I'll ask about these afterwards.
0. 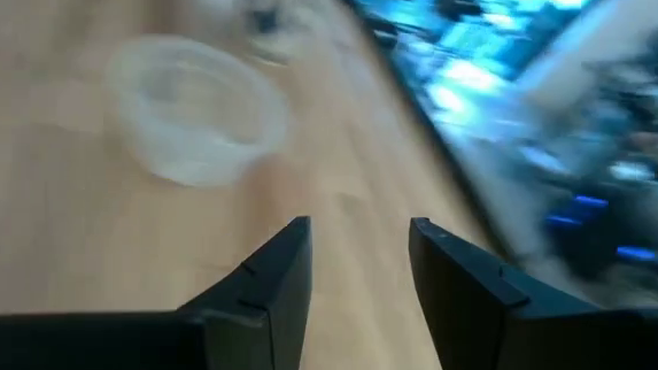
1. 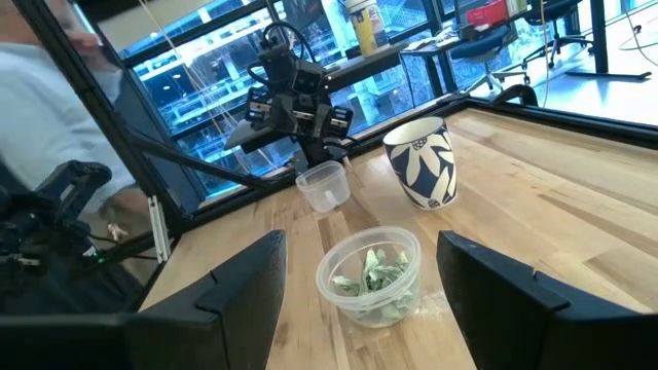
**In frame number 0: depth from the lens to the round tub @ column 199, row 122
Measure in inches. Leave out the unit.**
11.5

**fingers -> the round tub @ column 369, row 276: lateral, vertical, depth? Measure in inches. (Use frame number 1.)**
right: 1.0, down: 5.6, forward: 7.0

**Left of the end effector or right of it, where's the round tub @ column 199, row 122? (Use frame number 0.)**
left

